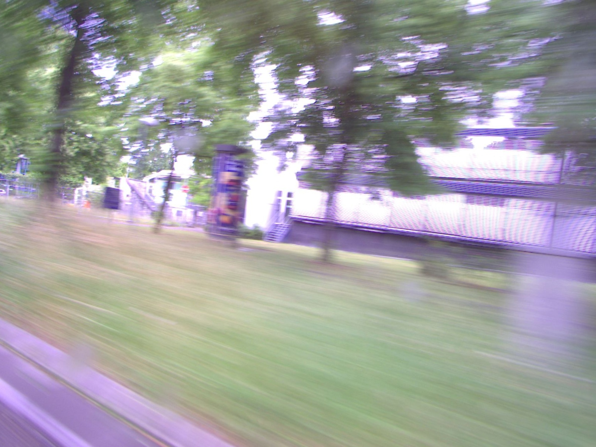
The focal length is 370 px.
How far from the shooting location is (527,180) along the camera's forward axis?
23.1m

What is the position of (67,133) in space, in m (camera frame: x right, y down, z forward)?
(-3.67, -1.38, 5.82)

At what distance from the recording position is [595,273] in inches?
854

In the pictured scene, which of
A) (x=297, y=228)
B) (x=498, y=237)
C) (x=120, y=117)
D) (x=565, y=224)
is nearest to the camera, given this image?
(x=565, y=224)

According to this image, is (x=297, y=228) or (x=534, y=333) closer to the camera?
(x=534, y=333)

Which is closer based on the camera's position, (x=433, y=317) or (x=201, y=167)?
(x=433, y=317)

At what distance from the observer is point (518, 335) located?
187 inches

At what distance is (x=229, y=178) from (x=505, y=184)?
22235 mm

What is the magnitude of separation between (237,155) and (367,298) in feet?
35.5

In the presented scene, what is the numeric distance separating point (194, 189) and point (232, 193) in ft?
52.1

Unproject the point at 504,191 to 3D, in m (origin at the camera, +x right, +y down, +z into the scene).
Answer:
(13.00, -1.92, 23.46)

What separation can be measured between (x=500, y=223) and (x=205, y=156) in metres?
18.5

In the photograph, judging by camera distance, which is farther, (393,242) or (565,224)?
(393,242)

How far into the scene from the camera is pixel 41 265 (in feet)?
11.5

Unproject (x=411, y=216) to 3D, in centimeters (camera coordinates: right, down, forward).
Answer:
(795, -49, 2587)

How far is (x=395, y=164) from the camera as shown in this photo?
1208cm

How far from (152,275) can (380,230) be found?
2366 centimetres

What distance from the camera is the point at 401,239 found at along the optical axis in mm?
26443

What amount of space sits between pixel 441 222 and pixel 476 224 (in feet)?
6.98

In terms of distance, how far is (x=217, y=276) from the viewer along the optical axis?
4.92 m

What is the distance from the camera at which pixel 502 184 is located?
2369cm

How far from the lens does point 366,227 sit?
27.1 meters

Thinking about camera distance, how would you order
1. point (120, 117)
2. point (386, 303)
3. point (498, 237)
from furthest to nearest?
point (498, 237)
point (120, 117)
point (386, 303)
